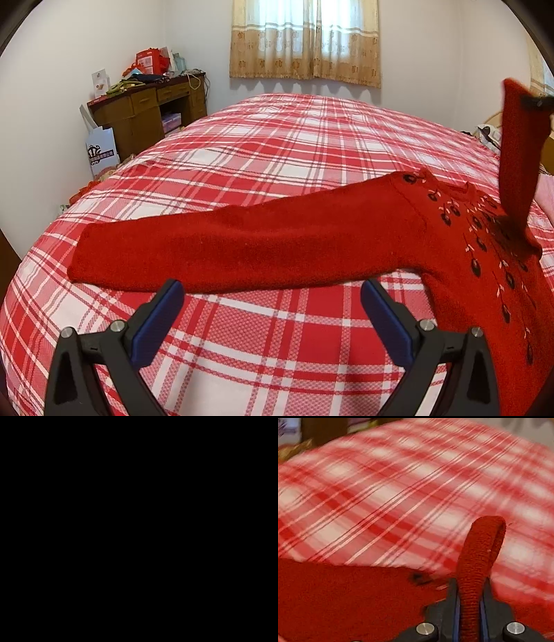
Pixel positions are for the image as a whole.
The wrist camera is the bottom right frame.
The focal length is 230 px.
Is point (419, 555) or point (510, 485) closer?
point (419, 555)

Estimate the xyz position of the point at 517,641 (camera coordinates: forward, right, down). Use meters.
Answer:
(0.068, 0.034, 0.041)

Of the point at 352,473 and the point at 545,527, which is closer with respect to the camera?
the point at 545,527

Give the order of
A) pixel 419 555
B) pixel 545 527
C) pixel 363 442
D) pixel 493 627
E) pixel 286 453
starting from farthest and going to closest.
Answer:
pixel 286 453, pixel 363 442, pixel 545 527, pixel 419 555, pixel 493 627

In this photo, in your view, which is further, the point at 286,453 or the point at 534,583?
the point at 286,453

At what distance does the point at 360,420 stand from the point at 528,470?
1.672 metres

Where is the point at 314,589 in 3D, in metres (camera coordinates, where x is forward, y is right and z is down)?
(0.321, -0.162, 0.091)

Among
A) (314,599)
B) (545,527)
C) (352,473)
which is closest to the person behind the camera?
(314,599)

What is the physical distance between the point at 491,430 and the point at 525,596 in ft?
3.312

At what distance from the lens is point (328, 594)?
1.043ft

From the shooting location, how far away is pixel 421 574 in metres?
0.353

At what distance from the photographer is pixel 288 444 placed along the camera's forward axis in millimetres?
1654

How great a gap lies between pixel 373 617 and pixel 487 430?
109.2 centimetres

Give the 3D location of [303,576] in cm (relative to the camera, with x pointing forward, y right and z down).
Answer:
(33.7, -18.9, 7.4)

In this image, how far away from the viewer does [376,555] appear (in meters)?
0.390

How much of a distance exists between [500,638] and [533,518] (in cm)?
50.9

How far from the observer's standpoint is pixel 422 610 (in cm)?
31.1

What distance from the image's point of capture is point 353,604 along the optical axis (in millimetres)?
309

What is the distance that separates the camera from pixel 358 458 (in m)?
0.639

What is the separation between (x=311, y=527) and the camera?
1.391ft

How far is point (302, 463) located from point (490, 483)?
1.820 feet

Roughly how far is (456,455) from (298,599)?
643 millimetres

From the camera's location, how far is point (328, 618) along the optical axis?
0.289 metres
